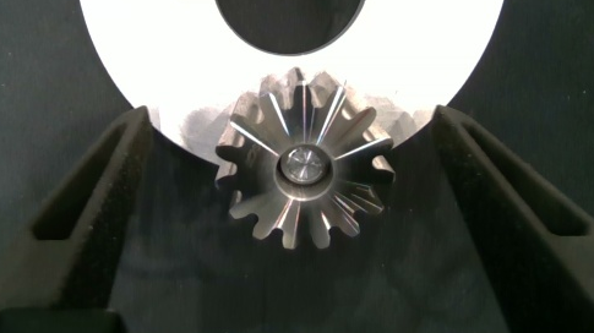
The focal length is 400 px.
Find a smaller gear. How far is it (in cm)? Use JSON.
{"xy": [304, 147], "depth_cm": 10.7}
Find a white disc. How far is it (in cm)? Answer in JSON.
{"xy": [181, 64], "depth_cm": 13.3}
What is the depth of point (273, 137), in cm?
10.7
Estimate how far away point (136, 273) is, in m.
0.168
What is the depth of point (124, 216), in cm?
10.1
